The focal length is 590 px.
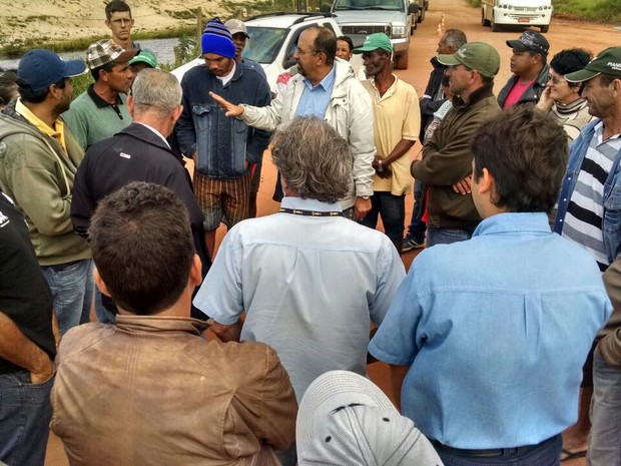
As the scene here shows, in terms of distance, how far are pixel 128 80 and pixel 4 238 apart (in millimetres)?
2334

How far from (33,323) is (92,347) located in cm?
91

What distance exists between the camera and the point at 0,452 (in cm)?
237

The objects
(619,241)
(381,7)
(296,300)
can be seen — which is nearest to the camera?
(296,300)

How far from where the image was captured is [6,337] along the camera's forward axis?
215 cm

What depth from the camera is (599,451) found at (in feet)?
9.22

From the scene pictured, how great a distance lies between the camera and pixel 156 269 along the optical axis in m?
1.56

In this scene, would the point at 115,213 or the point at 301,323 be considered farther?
the point at 301,323

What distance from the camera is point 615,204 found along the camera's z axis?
9.37ft

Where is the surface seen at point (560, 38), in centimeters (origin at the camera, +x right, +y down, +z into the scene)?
(937, -729, 2228)

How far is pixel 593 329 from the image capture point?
1804mm

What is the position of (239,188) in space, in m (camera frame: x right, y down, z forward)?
(-0.57, -0.35, 4.78)

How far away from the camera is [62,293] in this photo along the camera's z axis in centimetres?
337

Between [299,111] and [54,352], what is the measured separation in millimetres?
2404

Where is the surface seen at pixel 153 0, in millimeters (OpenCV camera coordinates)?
(-13320, -19745, 50469)

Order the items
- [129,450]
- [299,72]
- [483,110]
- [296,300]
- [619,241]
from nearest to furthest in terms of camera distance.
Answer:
[129,450], [296,300], [619,241], [483,110], [299,72]

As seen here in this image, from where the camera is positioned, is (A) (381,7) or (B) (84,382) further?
(A) (381,7)

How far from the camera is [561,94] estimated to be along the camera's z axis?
399 centimetres

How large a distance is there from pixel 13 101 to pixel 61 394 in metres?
2.35

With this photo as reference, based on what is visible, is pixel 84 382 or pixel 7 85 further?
pixel 7 85

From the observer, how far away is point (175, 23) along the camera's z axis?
4394 centimetres

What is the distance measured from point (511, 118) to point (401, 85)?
2.80 meters

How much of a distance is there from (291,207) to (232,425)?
0.99 m
